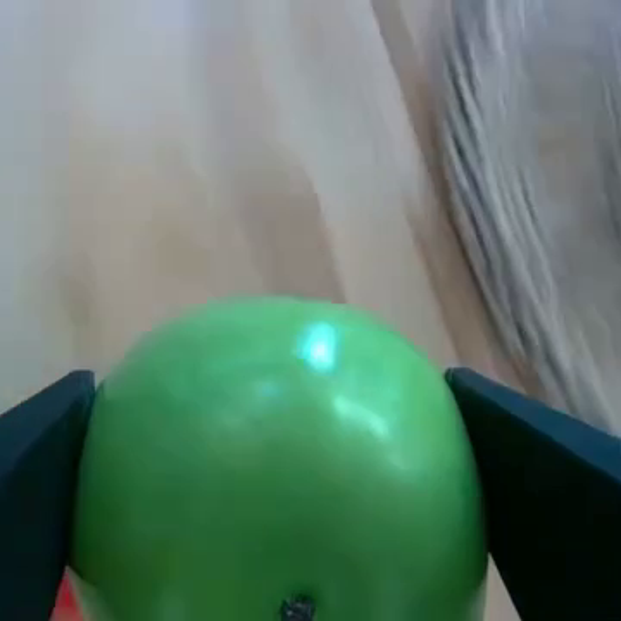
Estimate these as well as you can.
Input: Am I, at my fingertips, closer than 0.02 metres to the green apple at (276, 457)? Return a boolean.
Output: false
